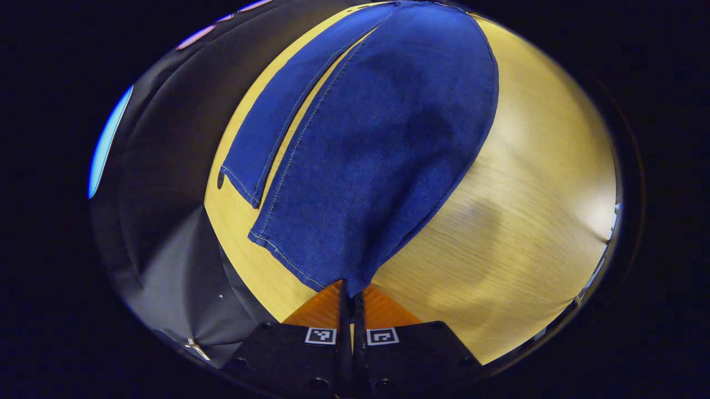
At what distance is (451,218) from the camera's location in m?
0.122

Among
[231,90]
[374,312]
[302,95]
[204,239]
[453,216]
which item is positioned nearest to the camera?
[374,312]

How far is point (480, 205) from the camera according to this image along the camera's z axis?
111mm

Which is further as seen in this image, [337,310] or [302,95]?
[302,95]

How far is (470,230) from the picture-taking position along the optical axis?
114 mm

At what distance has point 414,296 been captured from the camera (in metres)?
0.129

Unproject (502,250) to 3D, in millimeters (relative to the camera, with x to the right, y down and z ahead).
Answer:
(116, 42, 97)

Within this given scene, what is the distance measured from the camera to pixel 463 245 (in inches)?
4.56

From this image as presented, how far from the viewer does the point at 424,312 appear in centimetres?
12.2

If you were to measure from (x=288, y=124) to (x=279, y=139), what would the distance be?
0.028 m

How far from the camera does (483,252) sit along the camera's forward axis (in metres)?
0.106

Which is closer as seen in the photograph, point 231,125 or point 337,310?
point 337,310

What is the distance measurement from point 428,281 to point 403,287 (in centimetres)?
2.3

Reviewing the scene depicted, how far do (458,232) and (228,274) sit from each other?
2.076ft

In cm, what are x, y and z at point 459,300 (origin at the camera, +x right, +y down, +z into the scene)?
(8.9, 9.4, 11.0)

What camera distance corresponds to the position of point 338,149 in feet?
0.533

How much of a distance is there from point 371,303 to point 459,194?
4.34 inches
